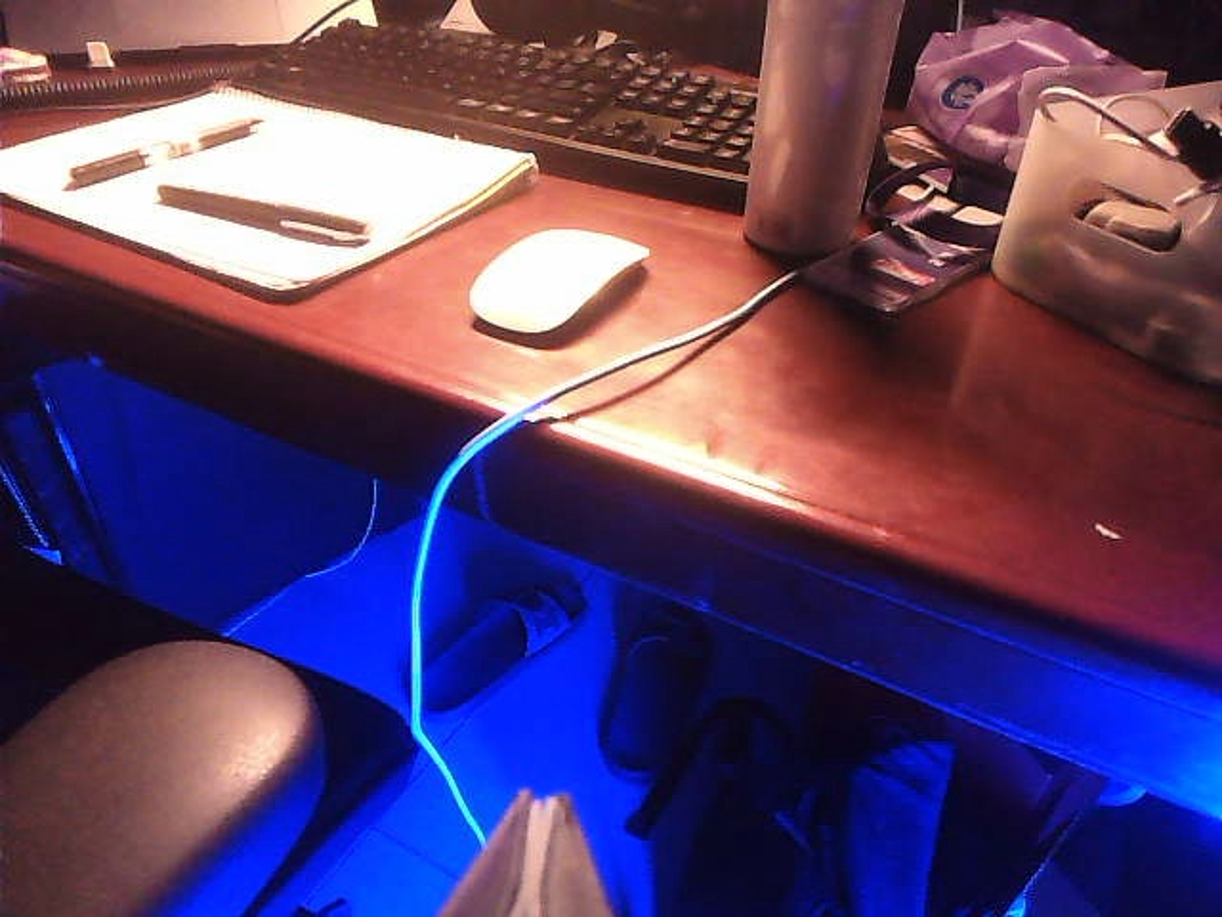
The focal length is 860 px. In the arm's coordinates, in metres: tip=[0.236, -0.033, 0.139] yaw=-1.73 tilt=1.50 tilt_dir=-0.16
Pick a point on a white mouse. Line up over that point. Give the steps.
White mouse: at (560, 279)
Going straight down, the gripper lands: below the image
Gap right in the image ≈ -0.028 m
Gap up in the image ≈ 0.346 m
Image right, in the arm's axes = (cos(yaw), sin(yaw)) = (cos(-1.73), sin(-1.73)) = (-0.159, -0.987)
Image up, in the arm's axes = (-sin(yaw), cos(yaw)) = (0.987, -0.159)
Move = gap right · image right + gap up · image up = -0.028 · (-0.159, -0.987) + 0.346 · (0.987, -0.159) = (0.346, -0.027) m
Target = tip + move = (0.236, -0.033) + (0.346, -0.027) = (0.582, -0.060) m
Distance to move = √(0.346² + (-0.027)²) = 0.347 m
Lined up before moving (within 0.02 m)? 0.347 ≥ 0.02, so no
